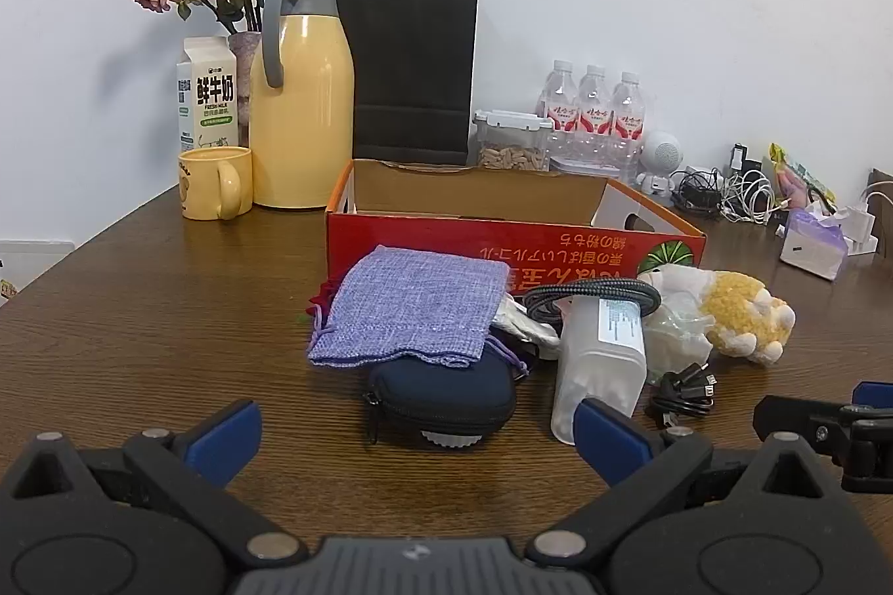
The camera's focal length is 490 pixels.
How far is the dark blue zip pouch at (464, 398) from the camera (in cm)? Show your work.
Physical size ≈ 7.1 cm
Endpoints: (369, 411), (516, 391)
Size in pixels = sqrt((516 - 369)^2 + (411 - 391)^2) = 148 px
Distance = focal length * physical size / size in pixels = 490 * 7.1 / 148 = 23.5 cm
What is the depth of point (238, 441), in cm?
12.2
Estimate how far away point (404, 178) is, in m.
0.577
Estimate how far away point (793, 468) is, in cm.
7.2
